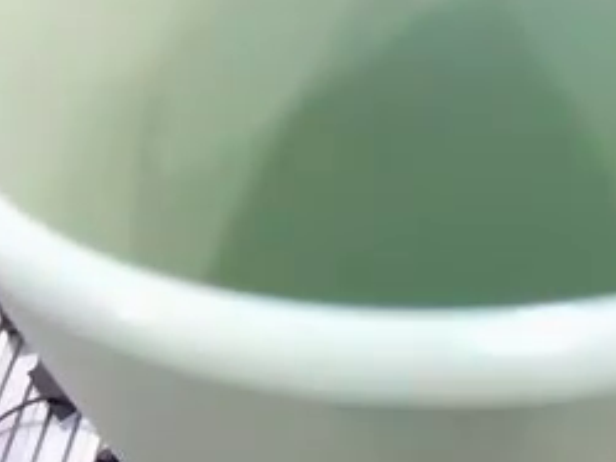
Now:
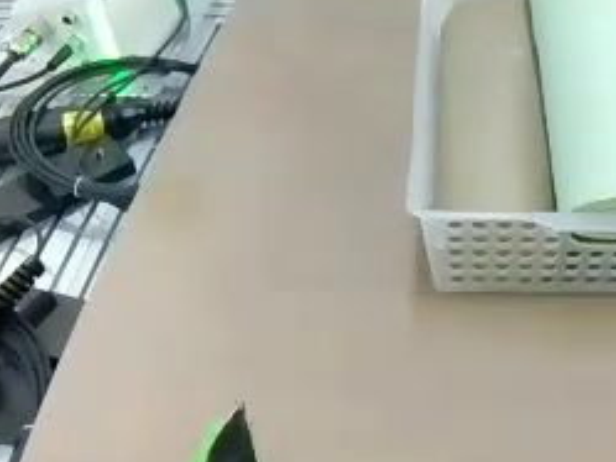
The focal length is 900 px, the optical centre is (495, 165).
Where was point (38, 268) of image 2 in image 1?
[112, 458]
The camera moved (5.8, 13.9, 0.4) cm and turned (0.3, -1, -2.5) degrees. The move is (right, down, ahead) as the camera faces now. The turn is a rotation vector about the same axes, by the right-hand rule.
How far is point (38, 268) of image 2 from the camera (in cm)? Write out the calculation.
Match in image 1: (112, 458)
Lens distortion: too large to triangulate
Depth: about 62.1 cm
